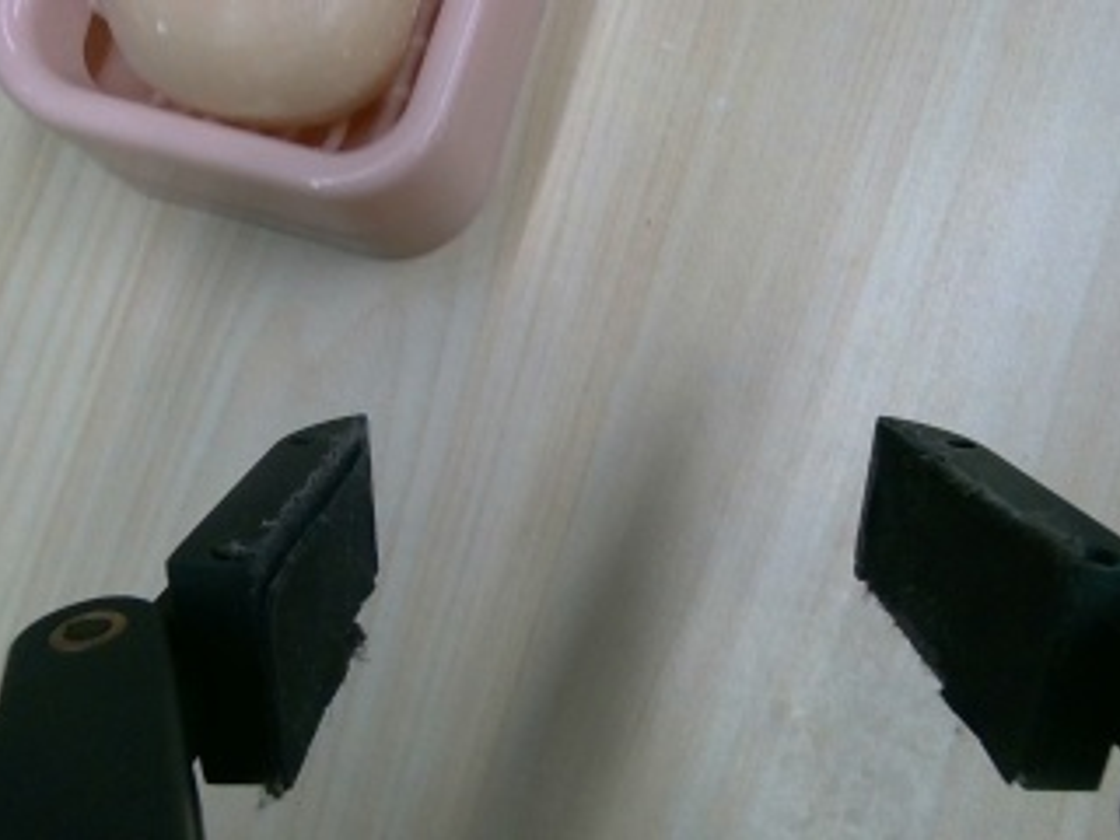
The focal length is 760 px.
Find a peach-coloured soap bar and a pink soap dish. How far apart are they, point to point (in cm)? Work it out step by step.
Peach-coloured soap bar: at (271, 61), depth ≈ 11.9 cm
Pink soap dish: at (369, 183), depth ≈ 12.2 cm
Difference in the image plane ≈ 2.4 cm
Depth difference = 12.2 - 11.9 = 0.3 cm
Distance = sqrt(difference in the image plane^2 + depth difference^2) = sqrt(2.4^2 + 0.3^2) = 2.4 cm
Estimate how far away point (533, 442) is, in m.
0.151
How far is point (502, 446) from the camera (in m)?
0.152
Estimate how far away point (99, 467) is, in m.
0.156
